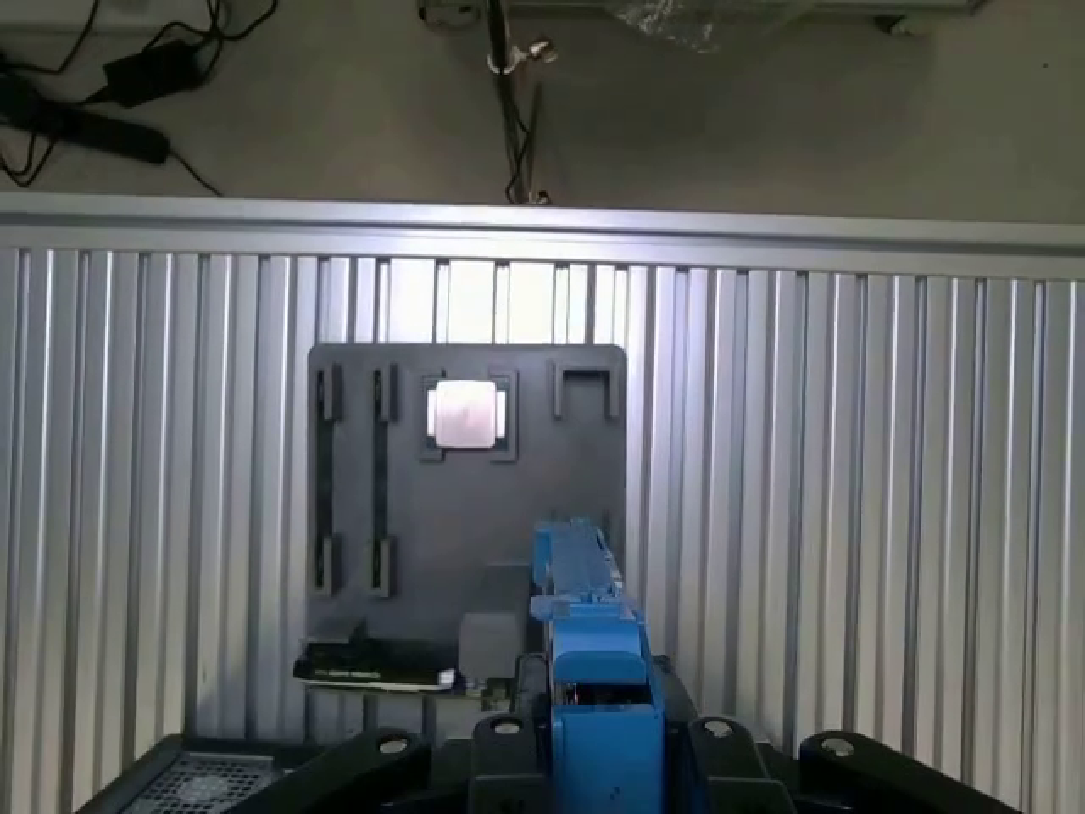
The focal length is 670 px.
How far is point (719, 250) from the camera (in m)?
0.440
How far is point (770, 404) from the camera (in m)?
0.441
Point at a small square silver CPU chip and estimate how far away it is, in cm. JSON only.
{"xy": [465, 411], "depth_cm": 41.6}
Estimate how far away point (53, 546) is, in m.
0.435
